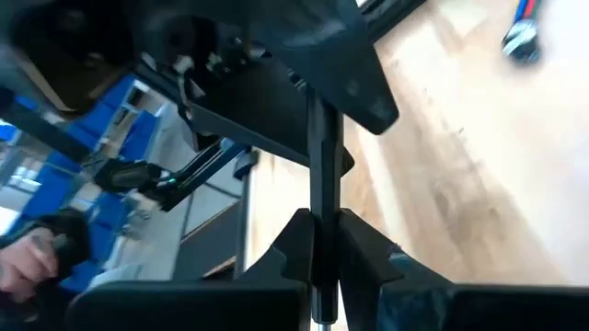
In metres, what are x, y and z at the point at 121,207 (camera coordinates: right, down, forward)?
(-1.874, 0.438, 3.174)

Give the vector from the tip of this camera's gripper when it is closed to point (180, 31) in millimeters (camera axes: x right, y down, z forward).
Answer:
(-60, -77, 17)

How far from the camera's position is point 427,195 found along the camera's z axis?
0.235 metres

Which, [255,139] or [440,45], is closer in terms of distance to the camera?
[255,139]

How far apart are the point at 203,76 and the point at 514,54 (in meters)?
0.234

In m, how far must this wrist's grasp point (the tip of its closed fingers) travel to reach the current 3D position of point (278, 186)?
0.284

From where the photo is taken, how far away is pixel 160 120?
395.8 centimetres

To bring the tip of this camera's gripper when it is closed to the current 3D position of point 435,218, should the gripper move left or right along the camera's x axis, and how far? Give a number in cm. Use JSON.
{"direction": "right", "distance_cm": 9.4}

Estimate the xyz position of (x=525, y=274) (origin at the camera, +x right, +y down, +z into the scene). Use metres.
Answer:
(0.132, 0.062, 0.168)

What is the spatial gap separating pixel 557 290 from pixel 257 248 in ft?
1.131

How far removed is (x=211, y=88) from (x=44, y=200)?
343.0 cm

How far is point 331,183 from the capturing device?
0.336 ft

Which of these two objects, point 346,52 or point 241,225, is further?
point 241,225

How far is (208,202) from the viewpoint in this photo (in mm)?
2322

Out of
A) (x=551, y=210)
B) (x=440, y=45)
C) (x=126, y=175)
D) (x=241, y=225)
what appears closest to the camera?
(x=551, y=210)

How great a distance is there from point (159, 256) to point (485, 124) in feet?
8.881

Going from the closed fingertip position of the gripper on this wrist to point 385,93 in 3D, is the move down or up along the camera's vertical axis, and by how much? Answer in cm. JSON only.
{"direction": "up", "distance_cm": 4.3}

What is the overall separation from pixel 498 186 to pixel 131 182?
0.558 meters

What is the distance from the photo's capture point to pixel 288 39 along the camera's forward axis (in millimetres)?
93

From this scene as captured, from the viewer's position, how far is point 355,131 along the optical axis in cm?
33.4

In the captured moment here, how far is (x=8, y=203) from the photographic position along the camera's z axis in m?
2.586

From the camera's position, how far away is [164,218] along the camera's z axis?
285.3 centimetres

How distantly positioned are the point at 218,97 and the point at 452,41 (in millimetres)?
260

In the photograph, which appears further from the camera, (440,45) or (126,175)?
(126,175)

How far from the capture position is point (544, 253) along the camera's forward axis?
167 millimetres

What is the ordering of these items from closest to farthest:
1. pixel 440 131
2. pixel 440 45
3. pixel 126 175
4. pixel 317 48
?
pixel 317 48, pixel 440 131, pixel 440 45, pixel 126 175

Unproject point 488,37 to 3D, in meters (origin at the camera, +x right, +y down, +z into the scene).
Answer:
(0.173, -0.116, 0.263)
